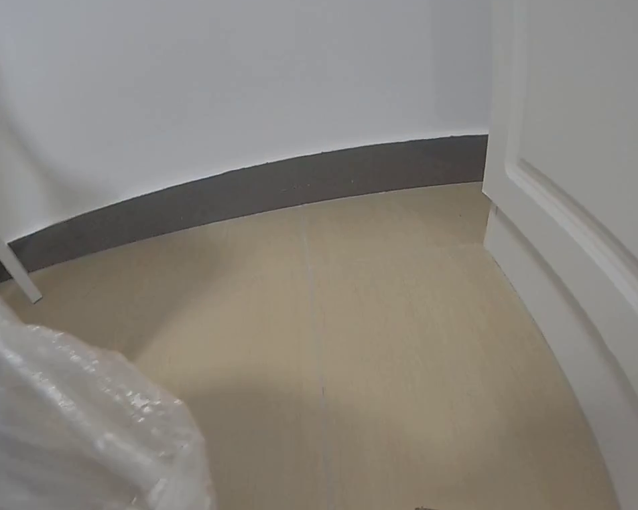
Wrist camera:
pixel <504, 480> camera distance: 249 millimetres.
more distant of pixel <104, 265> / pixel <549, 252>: Pixel <104, 265>.
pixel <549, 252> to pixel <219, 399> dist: 379 millimetres.
